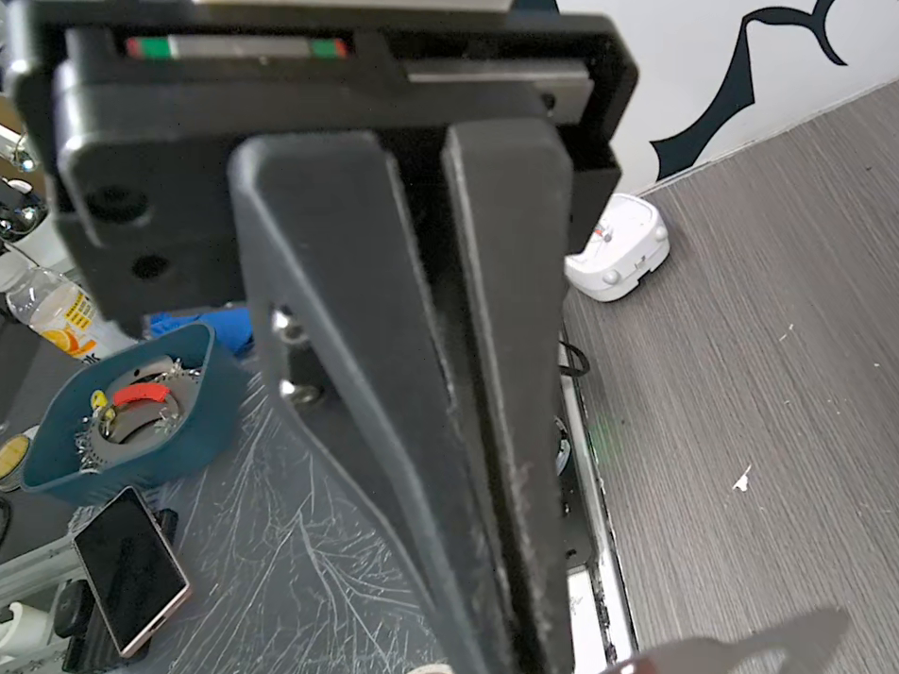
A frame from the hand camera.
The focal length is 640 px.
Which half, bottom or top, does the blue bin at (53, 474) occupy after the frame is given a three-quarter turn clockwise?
Bottom.

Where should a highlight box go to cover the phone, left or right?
Left.

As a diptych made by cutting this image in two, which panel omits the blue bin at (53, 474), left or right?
Right.

